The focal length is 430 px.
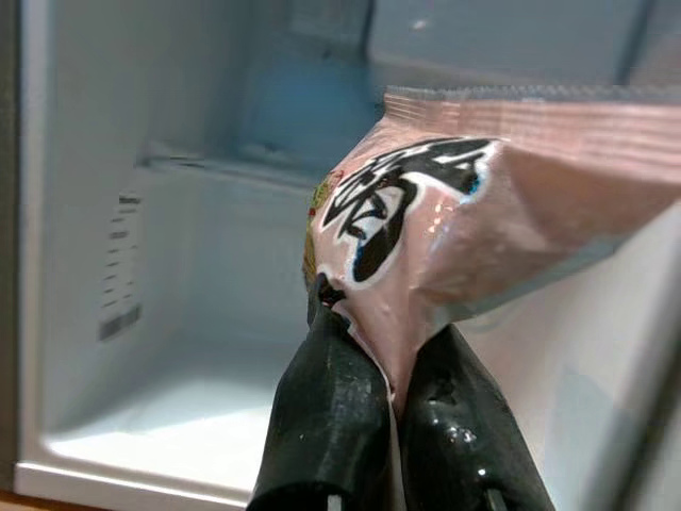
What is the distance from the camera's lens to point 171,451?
12.27 inches

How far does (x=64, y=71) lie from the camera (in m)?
0.246

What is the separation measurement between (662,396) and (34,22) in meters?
0.384

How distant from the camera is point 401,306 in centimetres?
6.2

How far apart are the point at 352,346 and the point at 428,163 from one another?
3.2 cm

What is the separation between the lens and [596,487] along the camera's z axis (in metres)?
0.256

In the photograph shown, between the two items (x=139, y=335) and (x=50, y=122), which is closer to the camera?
(x=50, y=122)

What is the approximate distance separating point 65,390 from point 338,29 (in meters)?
0.458

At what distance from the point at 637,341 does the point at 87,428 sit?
36.9 cm

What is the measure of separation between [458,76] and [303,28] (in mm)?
256

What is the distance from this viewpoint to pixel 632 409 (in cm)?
24.2

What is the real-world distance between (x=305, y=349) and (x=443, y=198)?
0.030m

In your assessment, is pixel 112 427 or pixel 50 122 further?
pixel 112 427

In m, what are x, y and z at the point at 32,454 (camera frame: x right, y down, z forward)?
(-0.207, 0.137, 0.293)

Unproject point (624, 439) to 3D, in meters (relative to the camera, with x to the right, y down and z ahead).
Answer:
(0.164, 0.107, 0.244)

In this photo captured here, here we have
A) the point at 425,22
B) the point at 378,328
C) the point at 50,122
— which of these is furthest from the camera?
the point at 425,22

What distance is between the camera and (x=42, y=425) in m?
0.294

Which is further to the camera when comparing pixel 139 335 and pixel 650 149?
pixel 139 335

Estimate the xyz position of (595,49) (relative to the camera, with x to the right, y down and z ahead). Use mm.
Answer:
(181, -142, 300)

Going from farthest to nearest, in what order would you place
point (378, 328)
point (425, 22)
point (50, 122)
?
point (425, 22), point (50, 122), point (378, 328)

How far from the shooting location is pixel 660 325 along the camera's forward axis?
0.233m

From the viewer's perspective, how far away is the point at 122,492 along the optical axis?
29.2 cm

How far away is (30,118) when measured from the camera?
9.27 inches
